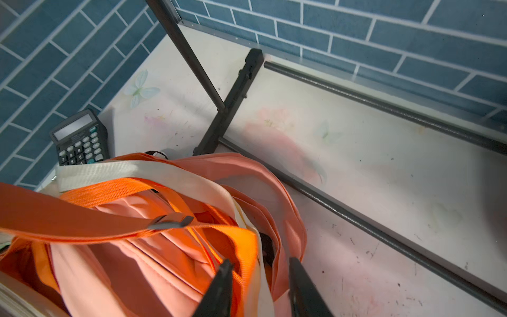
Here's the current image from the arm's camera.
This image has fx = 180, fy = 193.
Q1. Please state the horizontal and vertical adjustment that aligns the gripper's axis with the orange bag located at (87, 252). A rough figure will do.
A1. The in-plane displacement from the gripper axis to the orange bag located at (87, 252) amounts to 0.17 metres left and 0.07 metres down.

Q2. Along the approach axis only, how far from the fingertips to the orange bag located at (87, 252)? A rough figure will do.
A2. The approach-axis offset between the TCP and the orange bag is 0.06 metres.

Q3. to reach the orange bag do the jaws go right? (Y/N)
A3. N.

